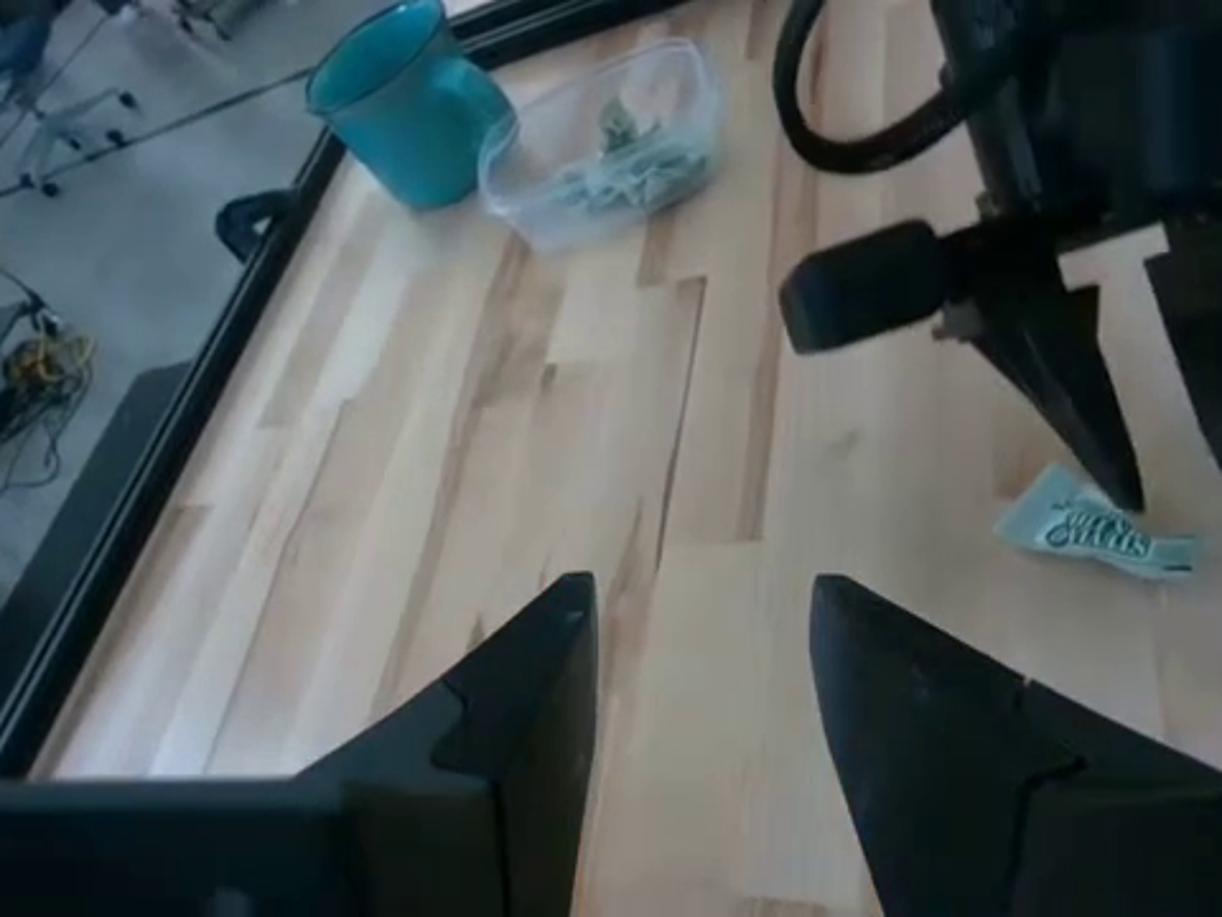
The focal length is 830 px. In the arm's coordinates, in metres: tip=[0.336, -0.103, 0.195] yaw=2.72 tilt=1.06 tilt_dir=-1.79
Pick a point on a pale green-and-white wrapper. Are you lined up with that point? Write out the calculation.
Pale green-and-white wrapper: pixel (1062, 520)
Spot straight below the gripper: (877, 896)
Offset right in the picture ≈ 0.084 m
Offset up in the picture ≈ 0.107 m
Picture right, in the arm's axes = (cos(yaw), sin(yaw)) = (cos(2.72), sin(2.72)) = (-0.912, 0.409)
Picture up, in the arm's axes = (-sin(yaw), cos(yaw)) = (-0.409, -0.912)
Move = offset right × picture right + offset up × picture up = 0.084 × (-0.912, 0.409) + 0.107 × (-0.409, -0.912) = (-0.120, -0.063) m
Goal = tip + move = (0.336, -0.103) + (-0.120, -0.063) = (0.216, -0.166) m
Distance to move = √((-0.120)² + (-0.063)²) = 0.136 m
Lined up (within 0.02 m)? 0.136 ≥ 0.02, so no
